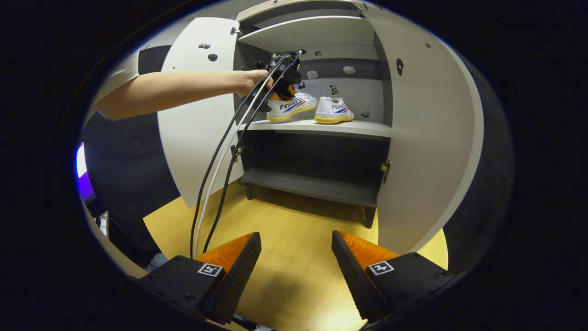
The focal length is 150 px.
**Question:** camera distance: the spot at pixel (291, 134) less than the spot at pixel (196, 160)? Answer in JSON.
**Answer:** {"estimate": false}

**Question:** Out of the spot at pixel (368, 248) and the spot at pixel (305, 249), which one is the farther away? Answer in JSON.
**Answer:** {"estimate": "spot at pixel (305, 249)"}

**Question:** depth from camera for the spot at pixel (238, 203)
Measure in inches. Roughly is fine. Answer in JSON.
**Answer:** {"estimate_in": 21}

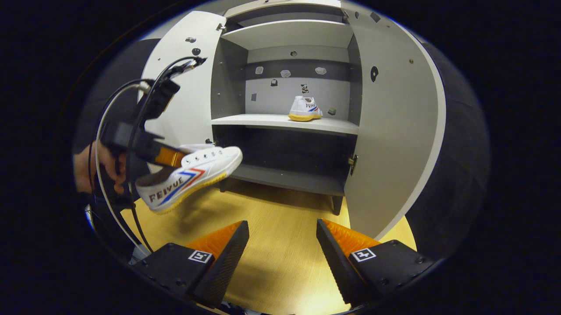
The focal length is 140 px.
**Question:** camera distance: the spot at pixel (230, 215) less than the spot at pixel (375, 203)? Answer in JSON.
**Answer:** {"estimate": false}

**Question:** Out of the spot at pixel (258, 113) and the spot at pixel (350, 66), which one is the farther away? Answer in JSON.
**Answer:** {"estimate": "spot at pixel (258, 113)"}

**Question:** depth from camera for the spot at pixel (188, 208)
Measure in inches. Roughly is fine. Answer in JSON.
**Answer:** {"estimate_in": 16}

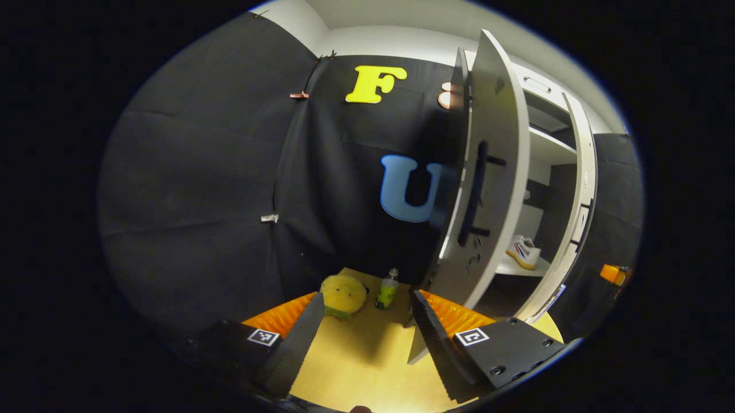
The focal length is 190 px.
**Question:** camera distance: the spot at pixel (361, 341) less than the spot at pixel (506, 193)? Answer in JSON.
**Answer:** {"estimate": false}

**Question:** Out of the spot at pixel (318, 342) and the spot at pixel (432, 218), which one is the farther away? Answer in JSON.
**Answer:** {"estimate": "spot at pixel (432, 218)"}

**Question:** depth from camera for the spot at pixel (350, 129)
Measure in inches. Roughly is fine. Answer in JSON.
**Answer:** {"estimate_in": 31}

